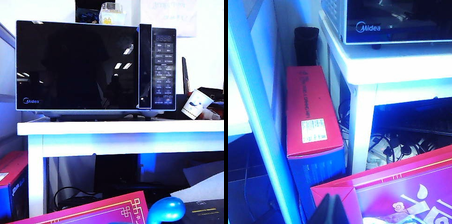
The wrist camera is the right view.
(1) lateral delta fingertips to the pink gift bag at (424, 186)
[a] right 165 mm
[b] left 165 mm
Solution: [a]
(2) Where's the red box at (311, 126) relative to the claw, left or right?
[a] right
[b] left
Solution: [b]
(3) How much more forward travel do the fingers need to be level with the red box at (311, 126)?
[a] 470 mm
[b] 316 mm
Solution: [b]
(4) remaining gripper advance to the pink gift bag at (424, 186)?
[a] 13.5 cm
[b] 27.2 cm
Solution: [b]
